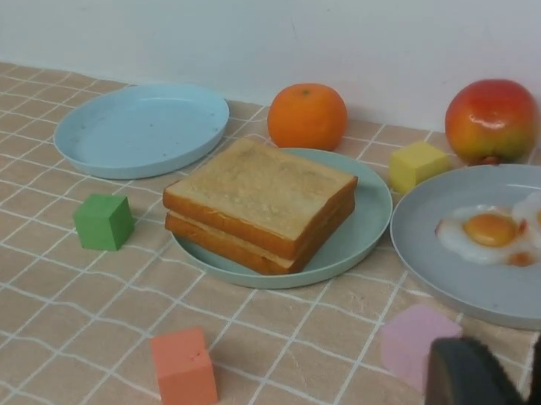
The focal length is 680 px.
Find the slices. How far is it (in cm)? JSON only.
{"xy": [260, 186], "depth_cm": 53.4}
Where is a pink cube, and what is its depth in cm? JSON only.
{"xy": [406, 343], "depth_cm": 41.1}
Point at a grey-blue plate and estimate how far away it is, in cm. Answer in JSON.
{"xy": [524, 303], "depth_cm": 46.9}
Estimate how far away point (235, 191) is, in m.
0.530
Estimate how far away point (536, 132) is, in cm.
58.1
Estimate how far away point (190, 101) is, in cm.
78.0
